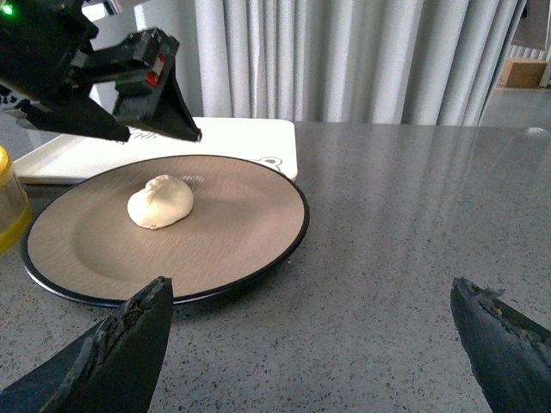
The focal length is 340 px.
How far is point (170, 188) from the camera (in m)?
0.302
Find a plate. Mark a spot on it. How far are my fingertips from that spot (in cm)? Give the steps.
Where the fingertips would meet: at (302, 287), depth: about 10.0 cm
Plate: at (214, 232), depth: about 30.1 cm
Ahead = object depth - fingertip depth = 30.1 - 10.0 = 20.1 cm
Right of the fingertips: about -6.1 cm
Down from the fingertips: about -0.3 cm
Distance = sqrt(ahead^2 + right^2 + down^2) = sqrt(20.1^2 + (-6.1)^2 + (-0.3)^2) = 21.0 cm
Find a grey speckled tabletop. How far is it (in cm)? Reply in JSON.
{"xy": [412, 224], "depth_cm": 36.6}
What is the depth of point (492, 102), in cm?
67.8
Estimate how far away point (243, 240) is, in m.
0.292
